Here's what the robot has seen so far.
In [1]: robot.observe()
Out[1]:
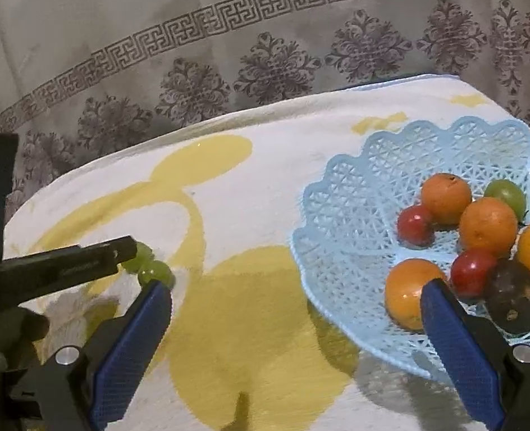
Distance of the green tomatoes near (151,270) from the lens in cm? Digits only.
27.3
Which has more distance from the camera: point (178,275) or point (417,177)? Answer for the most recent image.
point (178,275)
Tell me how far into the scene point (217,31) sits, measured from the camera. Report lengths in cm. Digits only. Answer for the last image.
49.0
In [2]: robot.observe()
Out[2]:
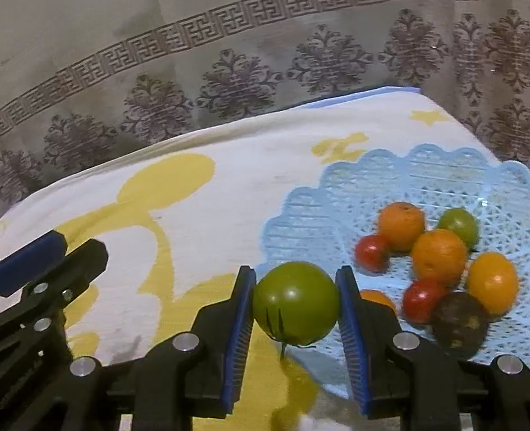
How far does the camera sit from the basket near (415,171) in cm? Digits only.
26.6
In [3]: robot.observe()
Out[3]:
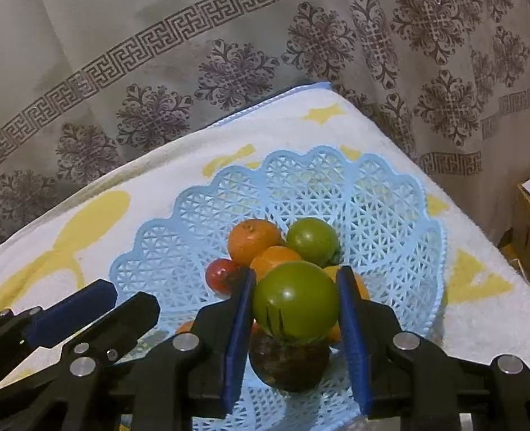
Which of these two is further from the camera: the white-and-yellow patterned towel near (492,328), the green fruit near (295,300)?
white-and-yellow patterned towel
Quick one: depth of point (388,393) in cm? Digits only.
6.5
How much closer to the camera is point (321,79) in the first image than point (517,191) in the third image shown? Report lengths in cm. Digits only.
18.8
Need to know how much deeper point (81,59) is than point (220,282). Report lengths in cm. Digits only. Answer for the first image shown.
24.9
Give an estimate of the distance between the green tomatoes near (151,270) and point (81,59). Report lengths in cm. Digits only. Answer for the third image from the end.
47.3
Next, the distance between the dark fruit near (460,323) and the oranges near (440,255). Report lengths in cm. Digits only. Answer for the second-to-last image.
5.1
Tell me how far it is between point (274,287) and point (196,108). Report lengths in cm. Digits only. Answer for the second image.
51.7
